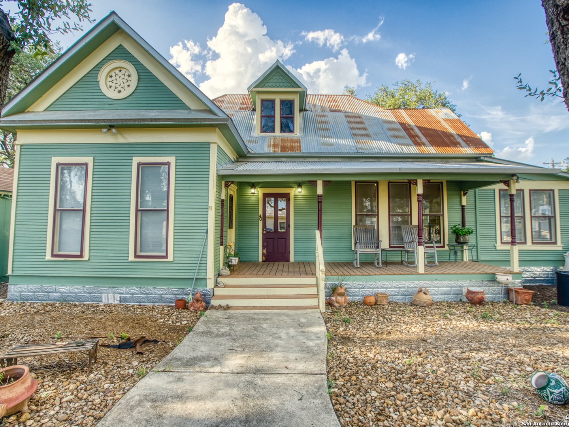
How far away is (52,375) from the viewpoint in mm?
3094

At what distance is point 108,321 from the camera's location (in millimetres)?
4868

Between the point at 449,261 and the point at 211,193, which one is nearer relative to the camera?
the point at 211,193

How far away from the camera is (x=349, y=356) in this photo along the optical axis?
3.57 m

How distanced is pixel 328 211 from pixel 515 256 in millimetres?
4959

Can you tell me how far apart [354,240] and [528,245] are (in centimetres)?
546

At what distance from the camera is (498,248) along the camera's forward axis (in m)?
8.06

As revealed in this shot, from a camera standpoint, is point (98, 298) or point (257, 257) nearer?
point (98, 298)

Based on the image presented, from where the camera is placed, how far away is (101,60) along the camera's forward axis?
6.04m

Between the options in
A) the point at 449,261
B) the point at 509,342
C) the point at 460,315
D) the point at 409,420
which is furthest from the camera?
the point at 449,261

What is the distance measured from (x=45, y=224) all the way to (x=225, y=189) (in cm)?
407

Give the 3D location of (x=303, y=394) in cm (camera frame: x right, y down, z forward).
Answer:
(20, 190, 273)

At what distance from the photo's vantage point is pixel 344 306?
5815 millimetres

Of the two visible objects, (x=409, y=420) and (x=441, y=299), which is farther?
(x=441, y=299)

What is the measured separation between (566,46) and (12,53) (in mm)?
5948

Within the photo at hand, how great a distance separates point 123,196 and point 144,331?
305 centimetres

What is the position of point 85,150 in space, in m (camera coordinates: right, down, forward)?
(-4.53, -1.43, 6.02)

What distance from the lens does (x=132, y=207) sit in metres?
5.85

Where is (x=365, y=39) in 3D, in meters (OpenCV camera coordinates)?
(5.07, -10.89, 16.24)

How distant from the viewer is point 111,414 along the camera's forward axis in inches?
96.5

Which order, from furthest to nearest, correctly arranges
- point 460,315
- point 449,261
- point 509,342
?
point 449,261, point 460,315, point 509,342

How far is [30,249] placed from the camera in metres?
5.96

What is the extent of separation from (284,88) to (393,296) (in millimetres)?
7228
